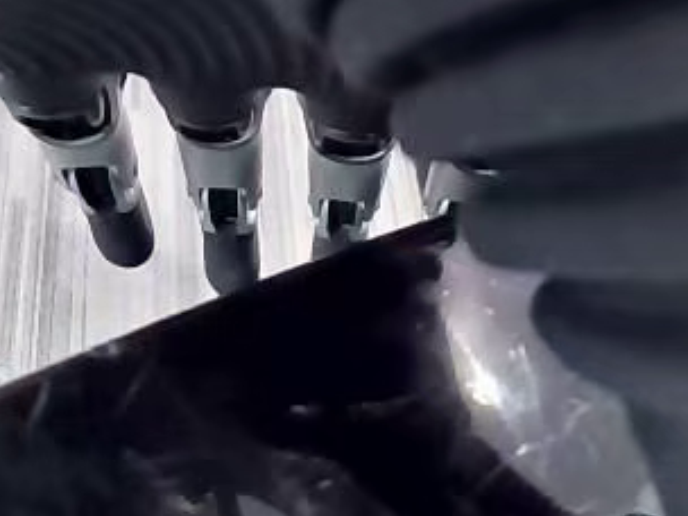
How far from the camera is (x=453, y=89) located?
6.5cm

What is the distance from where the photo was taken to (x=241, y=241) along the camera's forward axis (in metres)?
0.191

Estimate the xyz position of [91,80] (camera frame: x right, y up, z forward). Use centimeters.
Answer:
(-4.0, 2.7, 11.5)

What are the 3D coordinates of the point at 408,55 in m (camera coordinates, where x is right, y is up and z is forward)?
(0.006, 0.018, 0.067)

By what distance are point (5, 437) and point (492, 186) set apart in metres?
0.074

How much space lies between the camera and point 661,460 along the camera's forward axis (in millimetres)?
70

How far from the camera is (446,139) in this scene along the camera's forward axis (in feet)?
0.228

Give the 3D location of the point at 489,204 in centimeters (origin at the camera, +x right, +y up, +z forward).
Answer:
(1.5, 0.5, 7.0)

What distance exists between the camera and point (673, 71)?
0.170 feet

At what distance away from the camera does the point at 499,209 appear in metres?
0.069

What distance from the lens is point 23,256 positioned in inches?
29.15

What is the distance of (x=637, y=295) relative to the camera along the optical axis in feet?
0.207

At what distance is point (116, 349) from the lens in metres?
0.115

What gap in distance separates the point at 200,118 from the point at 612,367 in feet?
0.328
